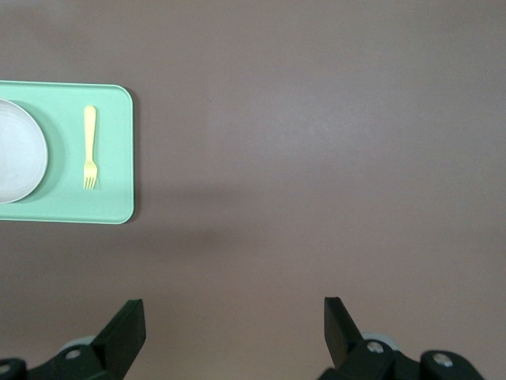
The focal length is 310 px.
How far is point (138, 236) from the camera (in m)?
0.612
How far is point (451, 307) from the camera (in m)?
0.626
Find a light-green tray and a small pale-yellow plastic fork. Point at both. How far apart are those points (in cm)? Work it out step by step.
Light-green tray: at (60, 199), depth ≈ 60.0 cm
Small pale-yellow plastic fork: at (90, 112), depth ≈ 57.5 cm
Difference across the image ≈ 18.1 cm
Depth difference = 60.0 − 57.5 = 2.5 cm
Straight-line distance = √(difference across the image² + depth difference²) = √(18.1² + 2.5²) = 18.3 cm
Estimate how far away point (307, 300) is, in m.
0.626
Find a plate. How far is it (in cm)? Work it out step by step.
Position in the image: (24, 146)
Edges: (23, 109), (23, 197)
Size in the image = 197 − 109 = 88 px
True size ≈ 16.8 cm
Depth = focal length × true size ÷ size in the image = 310 × 16.8 ÷ 88 = 59.2 cm
